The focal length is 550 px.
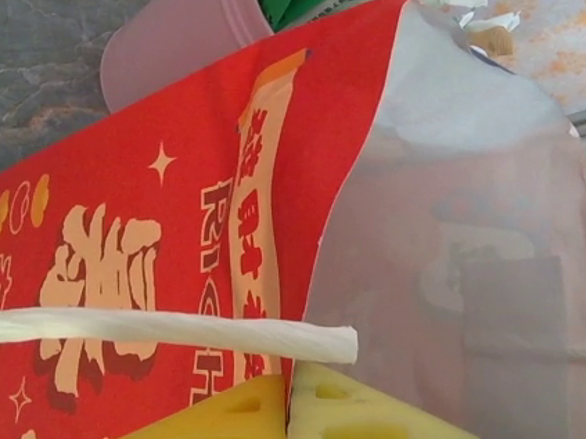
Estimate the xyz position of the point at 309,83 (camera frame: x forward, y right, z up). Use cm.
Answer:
(10.8, 0.3, 2.7)

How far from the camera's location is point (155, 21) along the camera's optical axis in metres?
0.307

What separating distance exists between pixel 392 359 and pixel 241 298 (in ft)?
0.383

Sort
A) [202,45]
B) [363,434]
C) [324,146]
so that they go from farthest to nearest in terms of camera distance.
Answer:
[202,45] > [324,146] > [363,434]

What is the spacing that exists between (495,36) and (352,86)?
0.187 meters

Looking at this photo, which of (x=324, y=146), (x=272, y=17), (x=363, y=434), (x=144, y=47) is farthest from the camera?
(x=144, y=47)

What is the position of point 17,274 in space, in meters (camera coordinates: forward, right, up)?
(0.213, -0.108, -0.022)

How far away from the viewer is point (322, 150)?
0.321ft

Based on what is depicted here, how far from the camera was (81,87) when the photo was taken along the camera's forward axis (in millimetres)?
346

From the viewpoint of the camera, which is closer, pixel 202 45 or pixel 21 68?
pixel 202 45

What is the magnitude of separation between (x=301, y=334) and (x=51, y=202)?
0.153 meters

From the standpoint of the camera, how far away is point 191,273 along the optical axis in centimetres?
13.3

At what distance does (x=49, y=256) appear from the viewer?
0.640ft

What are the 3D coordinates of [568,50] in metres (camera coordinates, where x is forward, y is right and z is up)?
(0.667, 0.344, 0.211)

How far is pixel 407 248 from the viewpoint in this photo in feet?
0.684

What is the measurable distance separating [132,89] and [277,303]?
0.900ft

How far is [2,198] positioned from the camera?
245 mm

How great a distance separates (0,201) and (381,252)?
0.566 ft

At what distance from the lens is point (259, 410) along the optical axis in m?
0.076

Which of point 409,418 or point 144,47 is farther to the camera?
point 144,47

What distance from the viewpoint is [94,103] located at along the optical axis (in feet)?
1.152

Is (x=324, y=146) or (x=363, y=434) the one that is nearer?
(x=363, y=434)
